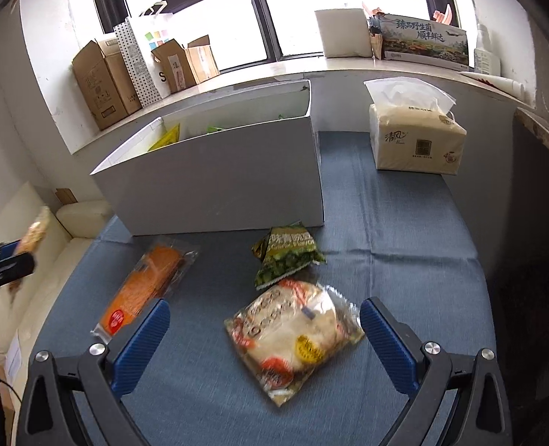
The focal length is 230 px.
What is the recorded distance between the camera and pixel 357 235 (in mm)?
222

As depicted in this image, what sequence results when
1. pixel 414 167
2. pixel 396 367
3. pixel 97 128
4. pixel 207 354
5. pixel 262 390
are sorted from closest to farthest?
pixel 396 367 → pixel 262 390 → pixel 207 354 → pixel 414 167 → pixel 97 128

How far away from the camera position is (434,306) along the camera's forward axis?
148 millimetres

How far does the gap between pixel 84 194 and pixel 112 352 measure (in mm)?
1108

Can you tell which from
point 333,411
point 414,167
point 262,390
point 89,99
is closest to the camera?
point 333,411

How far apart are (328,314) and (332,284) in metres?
0.042

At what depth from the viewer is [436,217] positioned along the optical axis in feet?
0.704

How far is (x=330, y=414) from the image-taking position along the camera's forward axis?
0.111m

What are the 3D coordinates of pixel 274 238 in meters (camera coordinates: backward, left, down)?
(-0.192, 0.000, 0.013)

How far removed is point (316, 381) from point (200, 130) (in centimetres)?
41.2

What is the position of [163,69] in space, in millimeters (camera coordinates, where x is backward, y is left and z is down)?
(-649, 408, -589)

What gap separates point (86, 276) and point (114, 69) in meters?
0.770

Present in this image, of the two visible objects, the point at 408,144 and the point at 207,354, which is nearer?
the point at 207,354

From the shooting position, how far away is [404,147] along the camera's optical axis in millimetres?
258

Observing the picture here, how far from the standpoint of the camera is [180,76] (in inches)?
26.28

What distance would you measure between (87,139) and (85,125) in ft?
0.204

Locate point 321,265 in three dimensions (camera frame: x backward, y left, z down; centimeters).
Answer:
(-20.6, -4.3, 3.9)

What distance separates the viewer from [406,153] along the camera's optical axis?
26.4 centimetres

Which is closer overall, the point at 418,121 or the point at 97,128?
the point at 418,121

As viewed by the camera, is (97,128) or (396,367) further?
(97,128)

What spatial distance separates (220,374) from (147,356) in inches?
3.84

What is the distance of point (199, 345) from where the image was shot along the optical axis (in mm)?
168

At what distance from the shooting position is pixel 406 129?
0.789 feet
